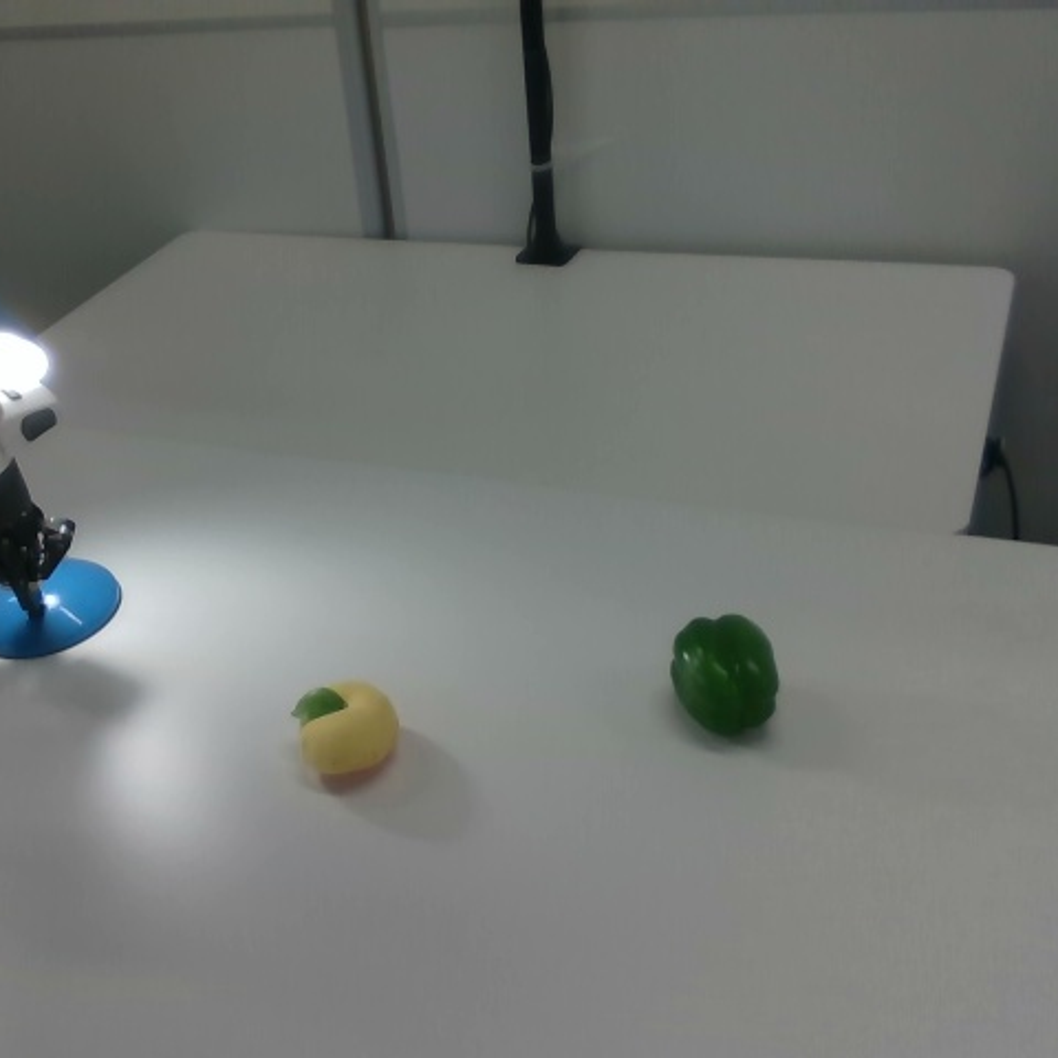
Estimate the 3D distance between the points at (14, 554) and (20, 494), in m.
0.064
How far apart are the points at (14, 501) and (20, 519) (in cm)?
2.6
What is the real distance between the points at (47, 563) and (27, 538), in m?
0.032
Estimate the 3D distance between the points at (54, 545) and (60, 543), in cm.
0.8
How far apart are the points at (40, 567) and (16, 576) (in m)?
0.027
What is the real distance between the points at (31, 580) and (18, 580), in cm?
1.2
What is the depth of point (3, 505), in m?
1.100
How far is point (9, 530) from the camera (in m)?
1.140
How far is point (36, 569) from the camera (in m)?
1.179
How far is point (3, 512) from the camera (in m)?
1.102
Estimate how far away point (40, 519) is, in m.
1.148
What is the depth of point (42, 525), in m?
1.145
